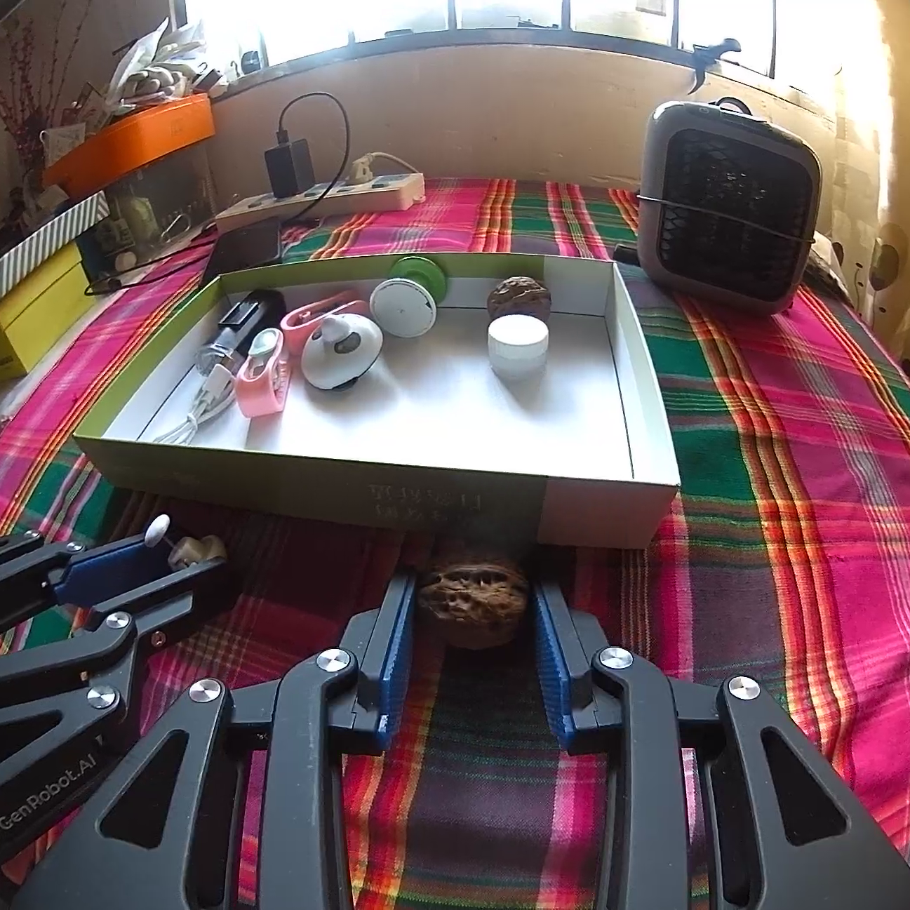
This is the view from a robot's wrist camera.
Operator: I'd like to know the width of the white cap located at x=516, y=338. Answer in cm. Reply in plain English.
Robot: The real-world width of the white cap located at x=516, y=338 is close to 2.6 centimetres.
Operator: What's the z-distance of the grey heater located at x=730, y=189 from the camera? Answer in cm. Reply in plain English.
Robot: From the look of it, the grey heater located at x=730, y=189 is 17.7 centimetres from the camera.
